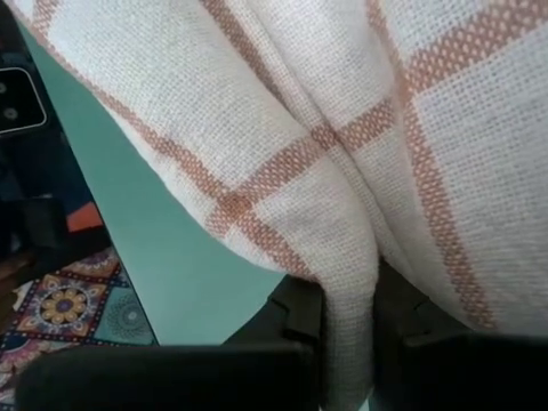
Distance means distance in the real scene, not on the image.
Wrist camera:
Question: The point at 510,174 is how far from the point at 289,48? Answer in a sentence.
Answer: It's about 6.2 cm.

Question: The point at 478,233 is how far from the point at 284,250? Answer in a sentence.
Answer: It's about 4.3 cm.

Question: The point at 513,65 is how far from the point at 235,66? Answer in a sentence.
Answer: It's about 6.2 cm.

